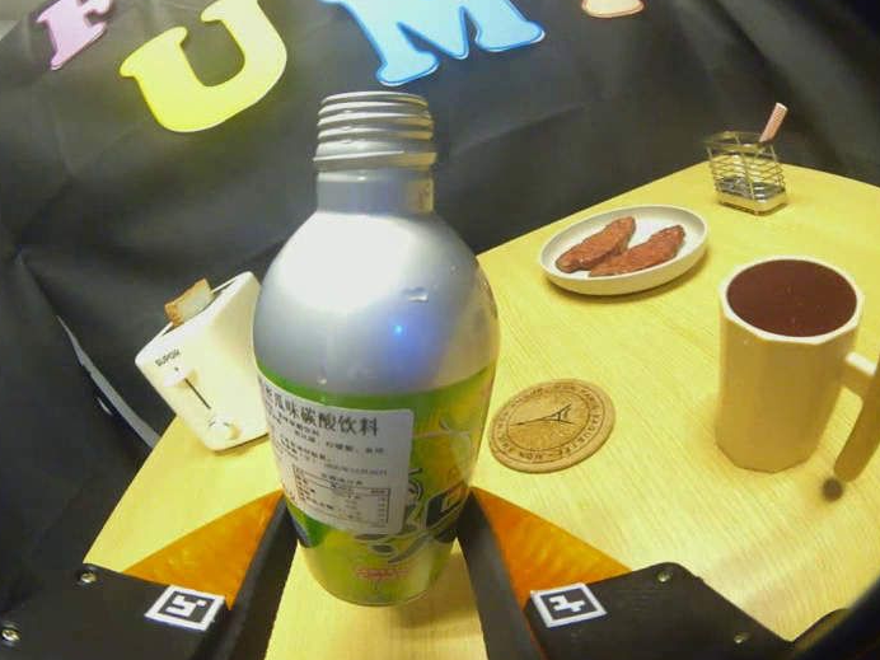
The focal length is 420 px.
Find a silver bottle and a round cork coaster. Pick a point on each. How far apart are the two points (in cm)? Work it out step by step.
Silver bottle: at (375, 328), depth ≈ 7.7 cm
Round cork coaster: at (552, 425), depth ≈ 27.4 cm
Offset across the image ≈ 14.6 cm
Depth offset = 27.4 - 7.7 = 19.7 cm
Straight-line distance = sqrt(offset across the image^2 + depth offset^2) = sqrt(14.6^2 + 19.7^2) = 24.5 cm
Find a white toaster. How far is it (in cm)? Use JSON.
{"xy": [209, 364], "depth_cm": 36.9}
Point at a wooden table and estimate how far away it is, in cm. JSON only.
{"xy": [697, 519], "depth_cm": 15.0}
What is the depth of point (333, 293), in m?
0.079
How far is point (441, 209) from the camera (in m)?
0.638
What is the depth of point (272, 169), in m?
0.610
